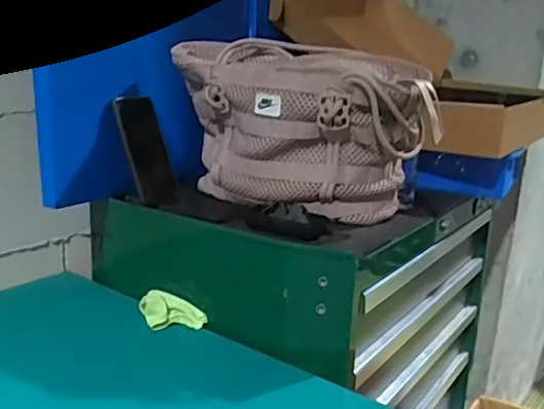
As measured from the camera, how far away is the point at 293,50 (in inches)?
34.85

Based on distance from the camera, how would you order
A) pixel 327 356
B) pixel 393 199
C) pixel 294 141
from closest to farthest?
pixel 327 356
pixel 294 141
pixel 393 199

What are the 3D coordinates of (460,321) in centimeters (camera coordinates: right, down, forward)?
(41.2, 25.5, 126.5)

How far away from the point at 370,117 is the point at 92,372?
467 mm

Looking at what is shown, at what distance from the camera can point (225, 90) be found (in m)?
0.82

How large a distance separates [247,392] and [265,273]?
0.479 ft

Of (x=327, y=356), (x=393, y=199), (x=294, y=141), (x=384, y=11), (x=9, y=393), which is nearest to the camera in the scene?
(x=9, y=393)

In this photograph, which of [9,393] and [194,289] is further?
[194,289]

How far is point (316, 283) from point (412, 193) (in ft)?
1.16

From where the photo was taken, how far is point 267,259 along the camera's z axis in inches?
28.26

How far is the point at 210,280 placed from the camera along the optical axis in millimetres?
792

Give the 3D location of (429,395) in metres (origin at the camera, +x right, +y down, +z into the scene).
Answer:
(0.307, 0.371, 1.126)

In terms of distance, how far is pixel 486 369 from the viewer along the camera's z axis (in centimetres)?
156.1

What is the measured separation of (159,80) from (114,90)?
83 millimetres

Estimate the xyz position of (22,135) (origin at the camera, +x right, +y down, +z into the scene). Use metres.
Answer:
(-0.369, -0.102, 0.853)

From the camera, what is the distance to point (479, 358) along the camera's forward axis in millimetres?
1528

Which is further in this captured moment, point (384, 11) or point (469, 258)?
point (384, 11)

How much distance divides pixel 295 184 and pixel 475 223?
54.6cm

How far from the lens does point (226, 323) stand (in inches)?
31.27

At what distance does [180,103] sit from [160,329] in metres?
0.37

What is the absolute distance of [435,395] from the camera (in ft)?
3.81

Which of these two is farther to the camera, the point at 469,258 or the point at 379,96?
the point at 469,258

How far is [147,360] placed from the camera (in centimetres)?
69.9
